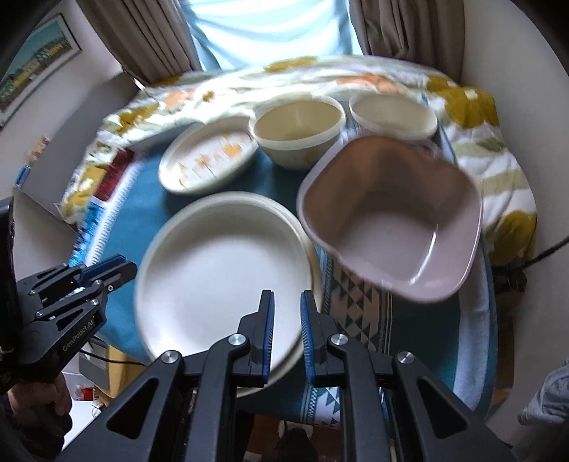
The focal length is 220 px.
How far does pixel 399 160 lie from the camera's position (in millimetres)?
189

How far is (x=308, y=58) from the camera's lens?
785mm

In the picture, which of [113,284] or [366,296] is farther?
[366,296]

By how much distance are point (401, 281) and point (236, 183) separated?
23.1 cm

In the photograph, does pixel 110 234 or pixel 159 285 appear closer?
pixel 159 285

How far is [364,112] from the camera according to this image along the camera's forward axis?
239mm

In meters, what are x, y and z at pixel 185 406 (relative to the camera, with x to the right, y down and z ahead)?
(-0.036, 0.059, 0.055)

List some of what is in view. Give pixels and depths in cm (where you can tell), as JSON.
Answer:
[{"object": "white bowl", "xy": [393, 113], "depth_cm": 23.7}, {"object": "mauve square bowl", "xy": [391, 220], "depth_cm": 20.2}, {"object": "cable", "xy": [549, 250]}]

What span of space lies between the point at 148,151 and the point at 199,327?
0.425 metres

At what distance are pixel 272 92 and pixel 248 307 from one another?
0.847 m

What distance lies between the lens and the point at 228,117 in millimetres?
319

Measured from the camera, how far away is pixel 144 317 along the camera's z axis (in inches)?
6.59

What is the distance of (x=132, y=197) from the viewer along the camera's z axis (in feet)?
1.098

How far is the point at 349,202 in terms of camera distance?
0.686 ft

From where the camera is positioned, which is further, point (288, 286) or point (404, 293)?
point (288, 286)

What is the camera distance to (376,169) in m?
0.204

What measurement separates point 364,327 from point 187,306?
17.0cm

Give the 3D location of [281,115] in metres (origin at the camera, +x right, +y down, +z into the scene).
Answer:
(-0.005, -0.172, 0.259)
